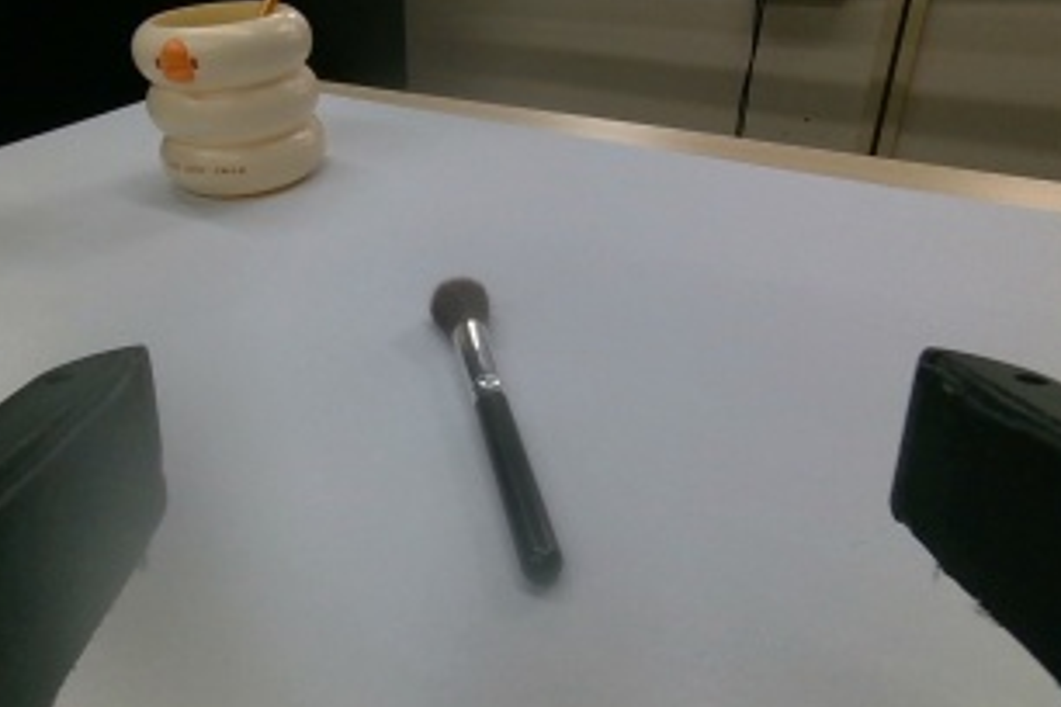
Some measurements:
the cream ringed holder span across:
97 millimetres
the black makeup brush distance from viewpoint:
248 millimetres
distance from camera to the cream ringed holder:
423 millimetres
